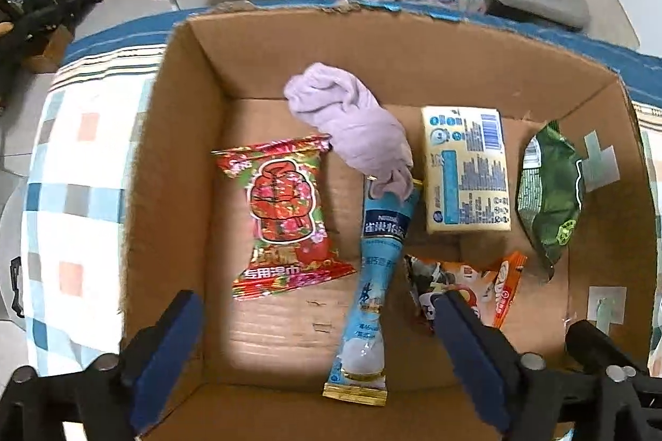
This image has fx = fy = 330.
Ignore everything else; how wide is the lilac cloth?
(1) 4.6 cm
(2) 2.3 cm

(1)

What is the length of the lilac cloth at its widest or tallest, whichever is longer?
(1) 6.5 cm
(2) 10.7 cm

(2)

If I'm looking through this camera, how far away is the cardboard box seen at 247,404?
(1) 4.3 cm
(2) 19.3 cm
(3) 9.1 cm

(2)

